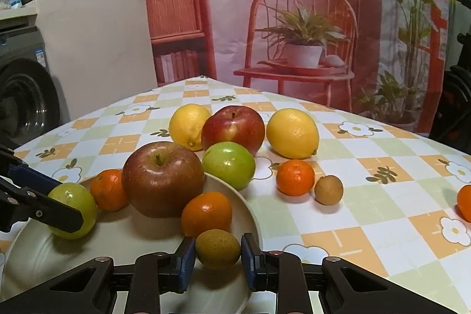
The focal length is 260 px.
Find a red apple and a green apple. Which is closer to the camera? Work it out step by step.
Red apple: at (234, 124), depth: about 25.6 cm
Green apple: at (230, 162), depth: about 22.7 cm
Depths: 22.7 < 25.6
Closer to the camera: green apple
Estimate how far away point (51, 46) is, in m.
1.003
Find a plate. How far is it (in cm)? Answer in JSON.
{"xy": [124, 235], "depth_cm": 20.5}
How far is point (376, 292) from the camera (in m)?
0.061
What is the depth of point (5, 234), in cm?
21.2
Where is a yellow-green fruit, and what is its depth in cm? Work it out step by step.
Pixel: (218, 249)
Edges: (218, 229), (218, 269)
Apparent size = 269 - 229 = 40 px
True size: about 2.2 cm
Depth = focal length * true size / apparent size = 260 * 2.2 / 40 = 14.3 cm
